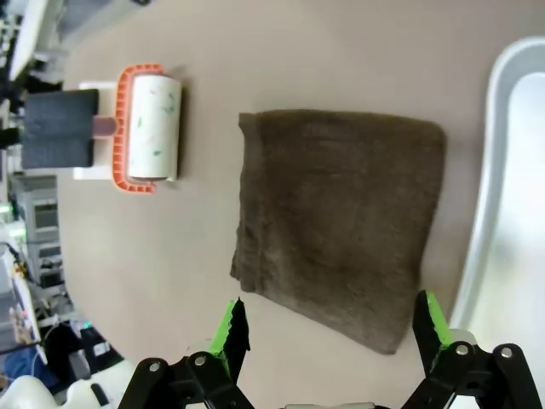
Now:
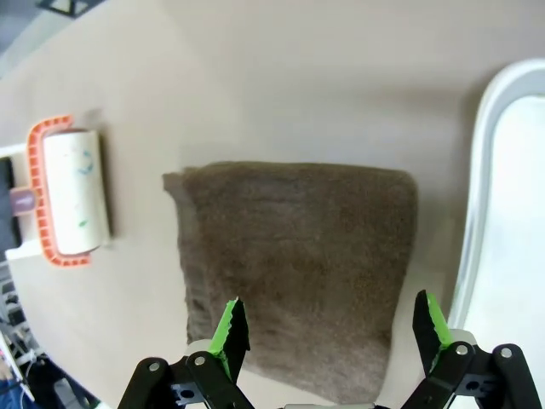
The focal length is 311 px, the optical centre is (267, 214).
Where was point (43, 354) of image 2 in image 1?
[66, 321]
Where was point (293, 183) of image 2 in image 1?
[348, 125]
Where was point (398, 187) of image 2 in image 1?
[431, 132]
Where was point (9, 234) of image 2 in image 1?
[83, 153]
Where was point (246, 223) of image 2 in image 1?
[305, 157]
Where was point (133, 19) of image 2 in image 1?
out of view
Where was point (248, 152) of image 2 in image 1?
[313, 102]
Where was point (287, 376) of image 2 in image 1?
[318, 312]
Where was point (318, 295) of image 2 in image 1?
[359, 224]
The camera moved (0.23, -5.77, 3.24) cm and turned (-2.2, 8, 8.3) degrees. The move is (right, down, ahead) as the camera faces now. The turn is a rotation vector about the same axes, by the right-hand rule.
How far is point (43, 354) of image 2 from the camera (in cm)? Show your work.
Same point in image 1: (66, 321)
Lens distortion: too large to triangulate
Estimated depth ≈ 162.6 cm
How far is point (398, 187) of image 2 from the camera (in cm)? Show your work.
Same point in image 1: (431, 132)
Lens distortion: too large to triangulate
Estimated depth ≈ 15.3 cm
